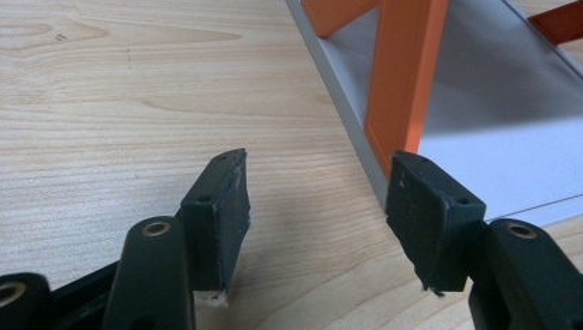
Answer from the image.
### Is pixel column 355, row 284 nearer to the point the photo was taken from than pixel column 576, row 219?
Yes.

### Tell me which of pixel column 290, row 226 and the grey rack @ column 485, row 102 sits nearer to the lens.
pixel column 290, row 226

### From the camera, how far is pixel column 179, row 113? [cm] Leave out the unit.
14.6

